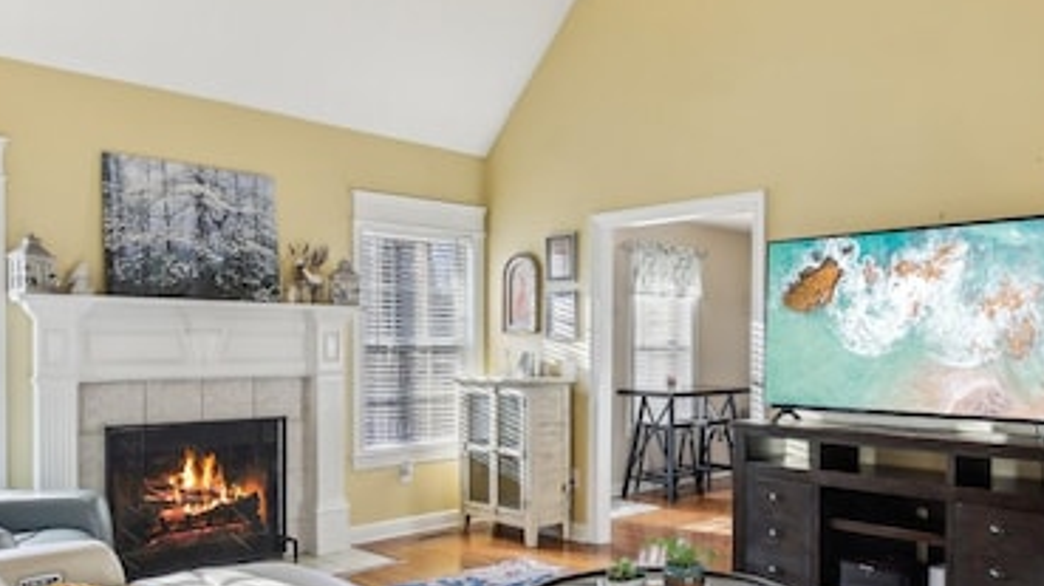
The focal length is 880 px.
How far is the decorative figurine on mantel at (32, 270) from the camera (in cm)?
415.2
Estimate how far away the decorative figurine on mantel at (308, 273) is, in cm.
524.6
